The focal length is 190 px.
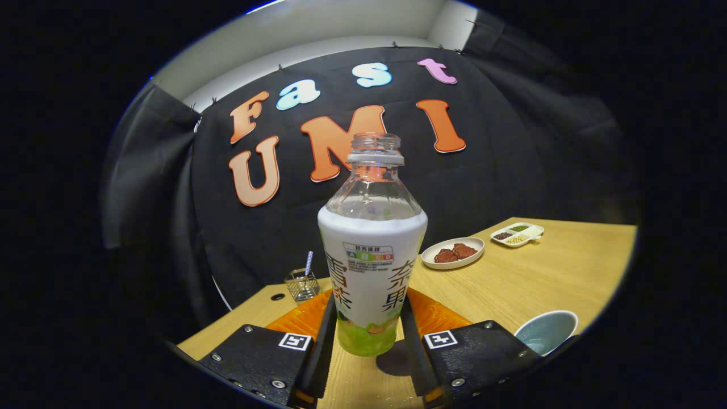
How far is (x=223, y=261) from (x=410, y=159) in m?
0.920

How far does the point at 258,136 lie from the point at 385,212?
82.5cm

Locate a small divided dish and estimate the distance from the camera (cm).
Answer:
(518, 233), 41.0 cm

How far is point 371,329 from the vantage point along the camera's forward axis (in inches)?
4.15

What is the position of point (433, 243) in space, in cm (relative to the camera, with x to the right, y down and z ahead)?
(22.8, 13.1, 62.3)

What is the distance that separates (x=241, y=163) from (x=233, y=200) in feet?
0.596

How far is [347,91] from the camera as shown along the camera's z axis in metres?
0.641

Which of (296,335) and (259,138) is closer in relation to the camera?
(296,335)

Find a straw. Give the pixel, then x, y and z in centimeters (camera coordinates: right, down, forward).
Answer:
(309,263), at (-15.8, 15.8, 46.3)

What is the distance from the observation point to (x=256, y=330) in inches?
2.47

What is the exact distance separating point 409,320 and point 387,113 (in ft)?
2.447

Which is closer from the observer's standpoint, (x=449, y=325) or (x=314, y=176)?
(x=449, y=325)

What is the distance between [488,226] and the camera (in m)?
0.645

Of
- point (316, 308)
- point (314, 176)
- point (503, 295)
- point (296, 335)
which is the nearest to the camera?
point (296, 335)

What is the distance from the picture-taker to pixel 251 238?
0.629m

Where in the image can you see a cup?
(546,331)

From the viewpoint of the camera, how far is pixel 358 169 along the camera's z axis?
3.51 inches

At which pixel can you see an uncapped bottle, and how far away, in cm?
(372, 250), 7.9 cm

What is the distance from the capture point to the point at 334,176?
61.2cm

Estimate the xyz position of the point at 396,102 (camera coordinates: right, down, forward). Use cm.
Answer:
(11.6, -51.8, 63.9)

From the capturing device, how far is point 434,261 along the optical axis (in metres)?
0.452

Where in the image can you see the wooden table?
[528,284]
